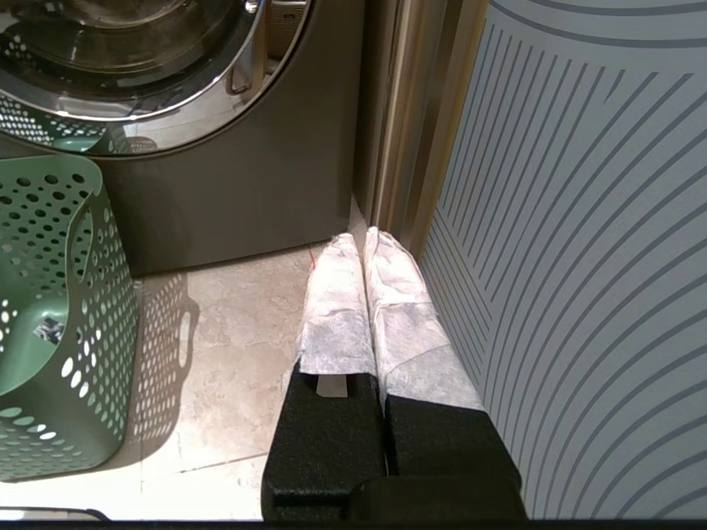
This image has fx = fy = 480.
Can you tell how much farther the camera is from pixel [321, 209] than from pixel [75, 89]?
A) 288mm
B) 118mm
C) 184mm
D) 75mm
A) 288mm
closest to cam between pixel [135, 154] and pixel [704, 403]?
A) pixel [704, 403]
B) pixel [135, 154]
A) pixel [704, 403]
Is pixel [135, 288] in excess of 2000mm from the lens?
A) No
B) Yes
A) No
